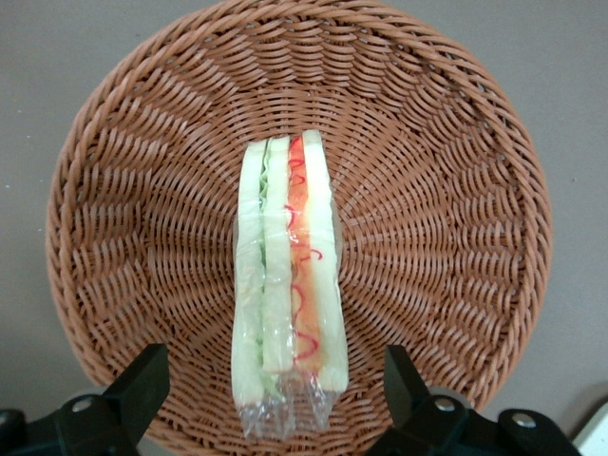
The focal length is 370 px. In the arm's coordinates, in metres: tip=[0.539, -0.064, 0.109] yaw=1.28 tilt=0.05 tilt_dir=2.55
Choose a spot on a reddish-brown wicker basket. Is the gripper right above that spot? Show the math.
Reddish-brown wicker basket: pixel (446, 190)
Going straight down, the gripper lands at: (279, 350)
Error right in the image ≈ 0.112 m
Error up in the image ≈ 0.070 m
Image right, in the arm's axes = (cos(yaw), sin(yaw)) = (cos(1.28), sin(1.28)) = (0.287, 0.958)
Image up, in the arm's axes = (-sin(yaw), cos(yaw)) = (-0.958, 0.287)
Move = error right × image right + error up × image up = 0.112 × (0.287, 0.958) + 0.070 × (-0.958, 0.287) = (-0.035, 0.127) m
Goal = tip + move = (0.539, -0.064) + (-0.035, 0.127) = (0.504, 0.063) m
Length of the move = √((-0.035)² + 0.127²) = 0.132 m
Lined up (within 0.02 m)? 0.132 ≥ 0.02, so no
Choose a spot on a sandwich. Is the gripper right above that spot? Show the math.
Sandwich: pixel (287, 286)
Going straight down, the gripper lands at: (279, 350)
Error right in the image ≈ 0.004 m
Error up in the image ≈ 0.028 m
Image right, in the arm's axes = (cos(yaw), sin(yaw)) = (cos(1.28), sin(1.28)) = (0.287, 0.958)
Image up, in the arm's axes = (-sin(yaw), cos(yaw)) = (-0.958, 0.287)
Move = error right × image right + error up × image up = 0.004 × (0.287, 0.958) + 0.028 × (-0.958, 0.287) = (-0.026, 0.012) m
Goal = tip + move = (0.539, -0.064) + (-0.026, 0.012) = (0.513, -0.052) m
Length of the move = √((-0.026)² + 0.012²) = 0.029 m
Lined up (within 0.02 m)? 0.029 ≥ 0.02, so no
